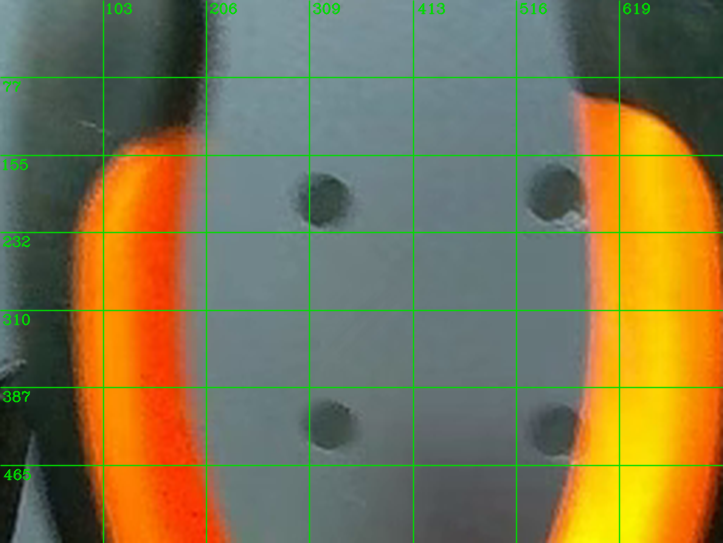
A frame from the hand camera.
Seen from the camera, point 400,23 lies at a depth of 142 mm.
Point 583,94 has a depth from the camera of 87 mm.
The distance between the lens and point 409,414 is 143 mm.
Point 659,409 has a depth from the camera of 87 mm.
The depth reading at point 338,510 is 145 mm.
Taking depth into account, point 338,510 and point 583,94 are 76 mm apart.
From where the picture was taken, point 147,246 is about 86 mm away.
